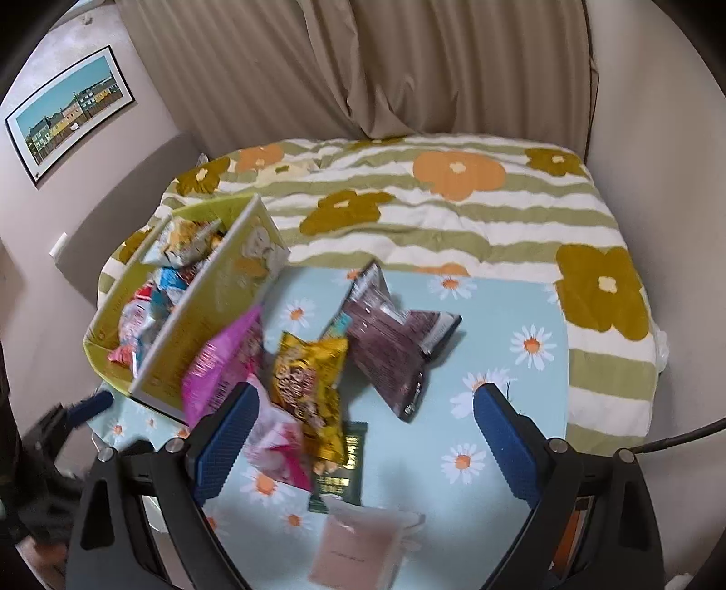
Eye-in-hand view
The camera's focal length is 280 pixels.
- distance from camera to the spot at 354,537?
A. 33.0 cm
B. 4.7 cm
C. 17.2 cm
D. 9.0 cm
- C
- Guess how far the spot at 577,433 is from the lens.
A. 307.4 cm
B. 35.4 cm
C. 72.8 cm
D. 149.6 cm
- B
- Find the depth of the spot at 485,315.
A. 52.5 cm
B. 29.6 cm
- B
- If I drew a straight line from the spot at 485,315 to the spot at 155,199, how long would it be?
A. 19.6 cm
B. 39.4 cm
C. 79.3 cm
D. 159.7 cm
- D
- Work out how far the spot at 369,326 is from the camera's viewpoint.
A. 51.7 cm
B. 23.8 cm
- B
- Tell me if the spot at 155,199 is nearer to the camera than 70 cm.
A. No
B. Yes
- A
